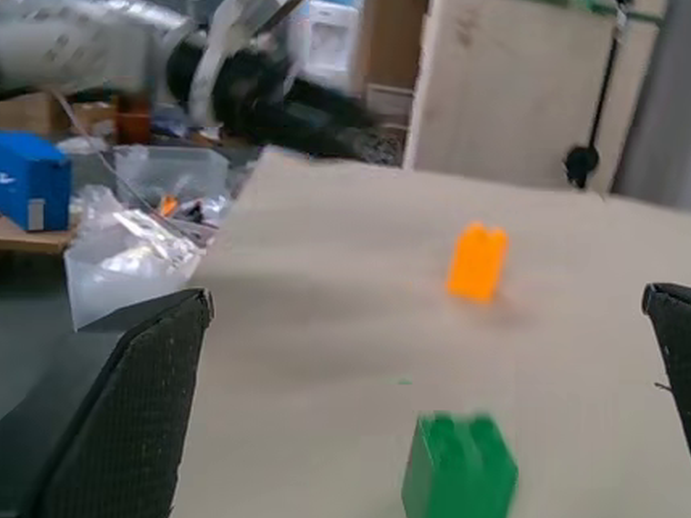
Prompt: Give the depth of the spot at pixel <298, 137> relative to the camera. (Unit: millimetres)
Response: Roughly 386 millimetres.

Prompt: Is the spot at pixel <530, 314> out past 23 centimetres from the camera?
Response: yes

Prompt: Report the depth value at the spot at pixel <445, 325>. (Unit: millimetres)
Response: It's 391 millimetres away.

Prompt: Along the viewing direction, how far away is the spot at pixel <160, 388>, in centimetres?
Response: The depth is 8.4 centimetres.

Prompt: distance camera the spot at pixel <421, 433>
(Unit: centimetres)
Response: 23.0 centimetres or so.

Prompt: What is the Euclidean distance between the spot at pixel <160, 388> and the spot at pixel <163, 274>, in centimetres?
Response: Straight line: 150.5 centimetres.

